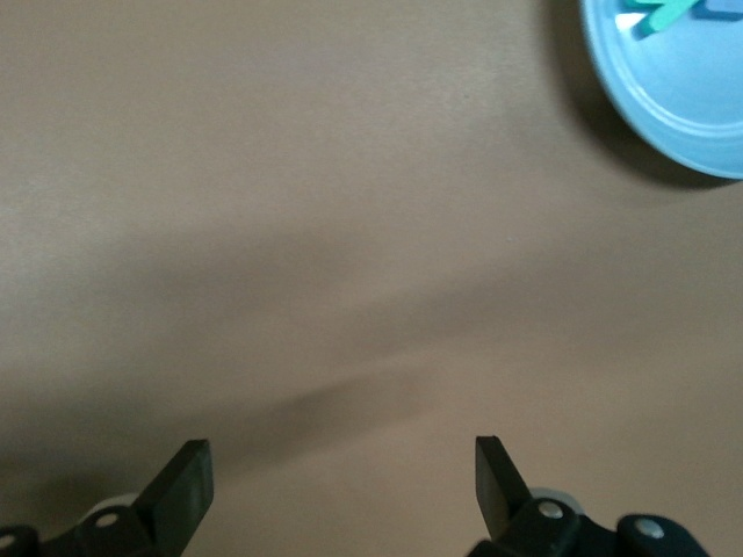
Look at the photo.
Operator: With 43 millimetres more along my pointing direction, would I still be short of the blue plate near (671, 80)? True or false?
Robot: True.
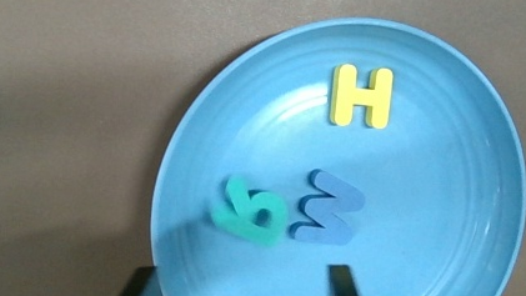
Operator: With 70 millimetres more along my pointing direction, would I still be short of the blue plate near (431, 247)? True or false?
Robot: True.
